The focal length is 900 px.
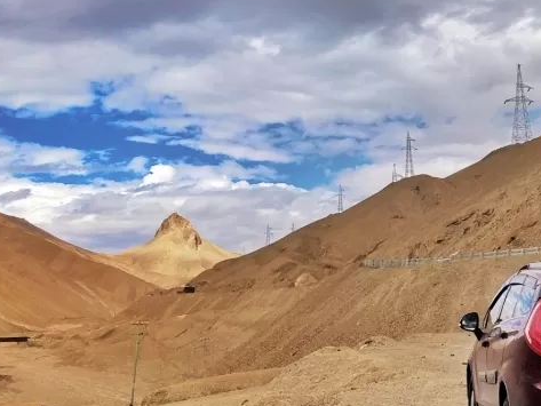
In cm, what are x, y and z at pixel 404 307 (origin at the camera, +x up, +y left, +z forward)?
(-634, -816, 5421)

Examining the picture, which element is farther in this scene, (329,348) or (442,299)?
(442,299)

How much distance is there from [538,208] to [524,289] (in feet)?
215

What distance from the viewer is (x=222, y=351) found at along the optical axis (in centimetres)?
6992

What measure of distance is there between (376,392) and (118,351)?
59.3 m

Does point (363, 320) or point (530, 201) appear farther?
point (530, 201)

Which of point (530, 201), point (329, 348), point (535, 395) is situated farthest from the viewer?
point (530, 201)

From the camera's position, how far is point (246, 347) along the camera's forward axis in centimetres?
6317

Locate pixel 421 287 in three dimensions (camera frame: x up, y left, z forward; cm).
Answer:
(-531, -947, 5572)

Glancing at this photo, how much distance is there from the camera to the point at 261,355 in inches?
2270

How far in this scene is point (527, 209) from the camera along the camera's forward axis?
7300 cm

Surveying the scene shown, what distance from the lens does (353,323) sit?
55.6 meters

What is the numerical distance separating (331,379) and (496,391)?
1188cm

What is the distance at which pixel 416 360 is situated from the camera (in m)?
23.8

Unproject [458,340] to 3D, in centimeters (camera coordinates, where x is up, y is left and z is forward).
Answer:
(-544, -744, 3516)

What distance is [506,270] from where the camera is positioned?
5176 cm

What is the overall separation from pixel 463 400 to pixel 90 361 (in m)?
59.8

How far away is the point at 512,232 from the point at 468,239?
5516 millimetres

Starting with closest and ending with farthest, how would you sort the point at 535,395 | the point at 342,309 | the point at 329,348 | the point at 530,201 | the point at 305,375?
the point at 535,395
the point at 305,375
the point at 329,348
the point at 342,309
the point at 530,201

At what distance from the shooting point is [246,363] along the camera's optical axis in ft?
189

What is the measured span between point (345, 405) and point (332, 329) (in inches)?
1610

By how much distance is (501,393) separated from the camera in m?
8.93

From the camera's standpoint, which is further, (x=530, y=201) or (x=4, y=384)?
(x=530, y=201)
